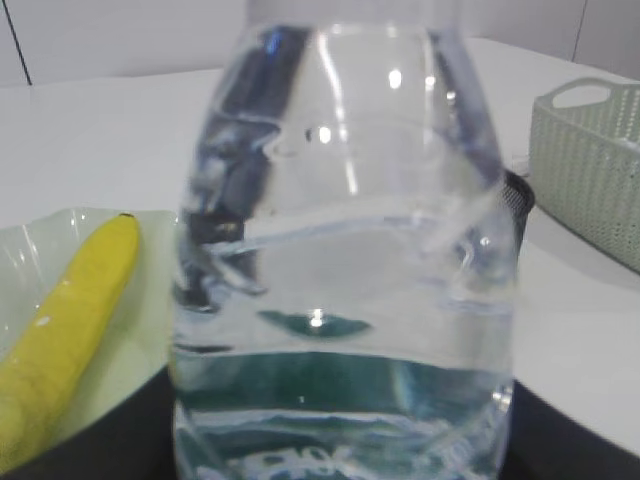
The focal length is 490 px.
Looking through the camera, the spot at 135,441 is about 7.0 cm away.
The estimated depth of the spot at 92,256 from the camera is 30.8 cm.
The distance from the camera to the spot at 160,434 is 7.2 cm.
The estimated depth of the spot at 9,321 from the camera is 31.6 cm.
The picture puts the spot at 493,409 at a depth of 8.0 cm.
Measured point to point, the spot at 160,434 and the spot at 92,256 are 26.4 cm apart.
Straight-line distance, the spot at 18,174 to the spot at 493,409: 57.4 cm.
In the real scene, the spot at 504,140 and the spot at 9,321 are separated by 52.1 cm, point to point.
